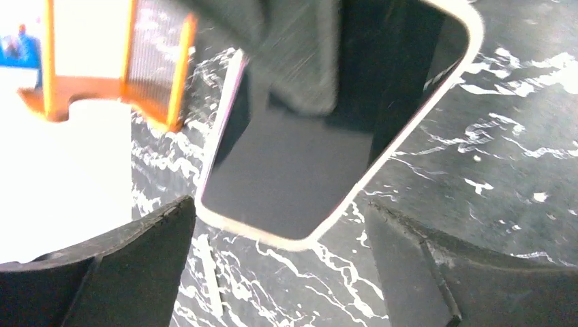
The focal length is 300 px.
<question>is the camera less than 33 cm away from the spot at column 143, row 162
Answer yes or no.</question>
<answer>No</answer>
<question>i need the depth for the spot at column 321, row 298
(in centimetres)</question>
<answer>32.2</answer>
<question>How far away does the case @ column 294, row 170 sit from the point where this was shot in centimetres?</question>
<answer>13.6</answer>
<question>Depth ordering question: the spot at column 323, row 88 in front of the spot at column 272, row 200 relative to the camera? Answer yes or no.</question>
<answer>Yes</answer>
